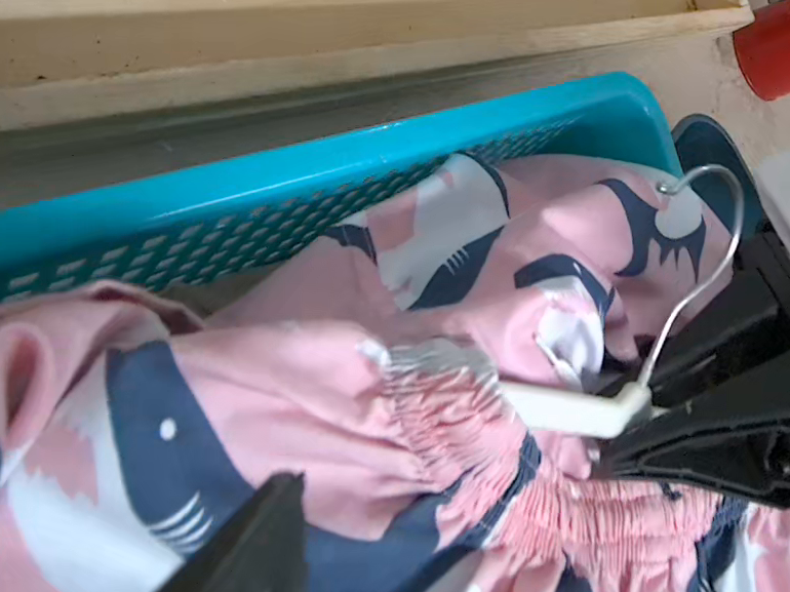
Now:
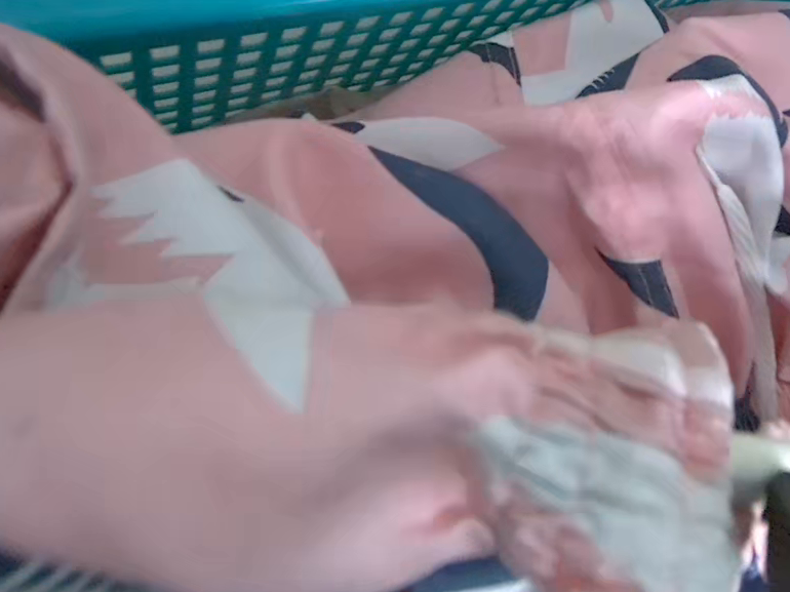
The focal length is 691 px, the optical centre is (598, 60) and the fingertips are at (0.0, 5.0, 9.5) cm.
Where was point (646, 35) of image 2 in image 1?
[483, 193]
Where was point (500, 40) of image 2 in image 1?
[354, 221]
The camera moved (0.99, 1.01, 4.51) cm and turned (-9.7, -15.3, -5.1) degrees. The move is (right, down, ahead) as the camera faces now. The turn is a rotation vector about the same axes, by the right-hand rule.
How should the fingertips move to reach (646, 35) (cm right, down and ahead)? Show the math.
Match in image 1: (483, 193)
Lens distortion: small, but non-square pixels can throw off triangulation
Depth by eye ≈ 23.5 cm
Right of the camera = (x − centre x) × depth / focal length = (646 − 598) × 23.5 / 691 = 1.6 cm
Down from the camera = (y − centre y) × depth / focal length = (35 − 60) × 23.5 / 691 = -0.9 cm
Offset = (right, down, depth) − fingertips = (1.6, -0.9, 23.5) − (0.0, 5.0, 9.5) = (1.6, -5.9, 14.0) cm
Is that point where the fingertips would close? no
